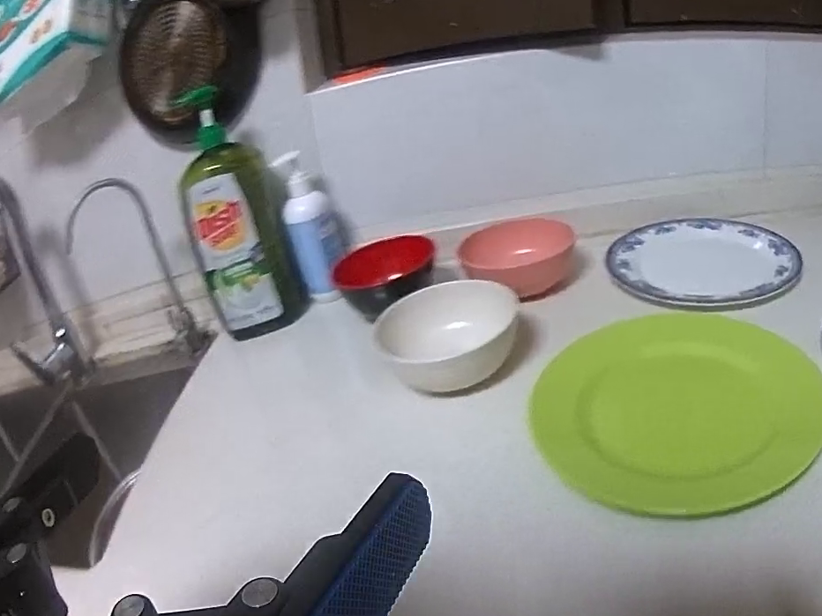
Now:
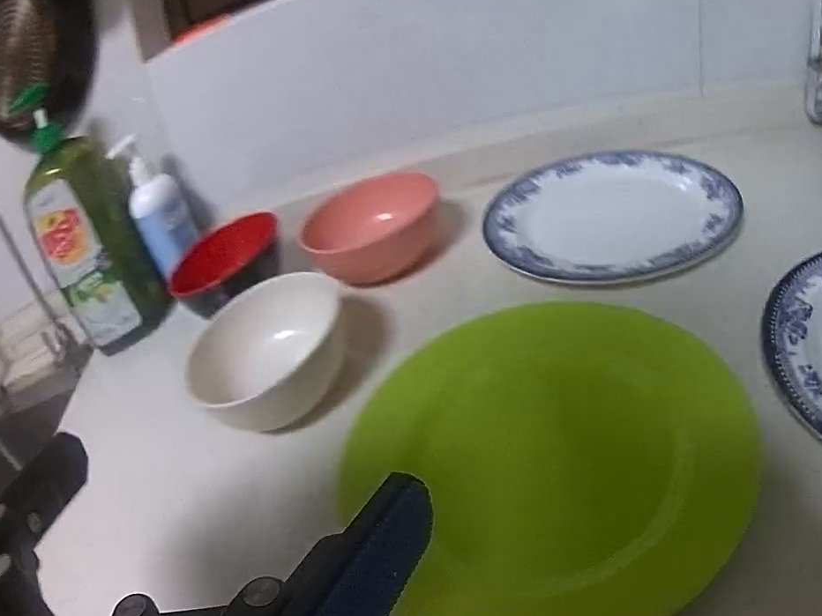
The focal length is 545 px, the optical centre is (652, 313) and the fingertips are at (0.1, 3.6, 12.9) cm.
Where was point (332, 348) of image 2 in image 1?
[510, 333]
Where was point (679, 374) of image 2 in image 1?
[772, 357]
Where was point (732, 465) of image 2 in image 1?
[809, 415]
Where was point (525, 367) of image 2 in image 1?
[661, 355]
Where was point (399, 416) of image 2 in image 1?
[572, 379]
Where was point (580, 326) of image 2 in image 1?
[700, 328]
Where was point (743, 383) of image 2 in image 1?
[817, 364]
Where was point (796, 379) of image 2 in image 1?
out of view
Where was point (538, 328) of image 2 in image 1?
[668, 328]
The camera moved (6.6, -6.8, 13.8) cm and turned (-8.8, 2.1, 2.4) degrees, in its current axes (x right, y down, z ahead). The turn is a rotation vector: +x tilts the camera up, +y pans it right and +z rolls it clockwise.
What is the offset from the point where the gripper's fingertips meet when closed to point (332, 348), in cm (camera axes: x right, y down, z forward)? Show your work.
Same point in image 1: (510, 333)
Lens distortion: too large to triangulate
Estimated depth ≈ 29.4 cm
Right of the camera ≈ -19.7 cm
Down from the camera ≈ 2.1 cm
From the fingertips = (right, down, depth) - fingertips = (-19.7, 2.1, 29.4) - (0.1, 3.6, 12.9) = (-19.8, -1.5, 16.5) cm
Would closing now pinch that exact spot? no
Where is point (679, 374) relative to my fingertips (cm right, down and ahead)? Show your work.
Same point in image 1: (772, 357)
Lens distortion: small
Corrected for the turn = (772, 357) rotated by (8.8, -2.1, -2.4) degrees = (751, 269)
Disparity in y = 269 - 374 = -105 px
Pixels from centre = 269 - 313 = -44 px
Depth = (focal length * move down - pixels from centre * move ahead) / disparity = (545 * (-6.8) - (-44) * 13.8) / (-105) = (-3706 - (-607.2)) / (-105) = -3098.8 / (-105) = 29.5 cm
Right of the camera = (x - centre x) * depth / focal length = (679 - 652) * 29.5 / 545 = 1.5 cm
Down from the camera = (y - centre y) * depth / focal length = (374 - 313) * 29.5 / 545 = 3.3 cm
From the fingertips = (right, down, depth) - fingertips = (1.5, 3.3, 29.5) - (0.1, 3.6, 12.9) = (1.4, -0.3, 16.6) cm
Would closing now pinch that exact spot? no
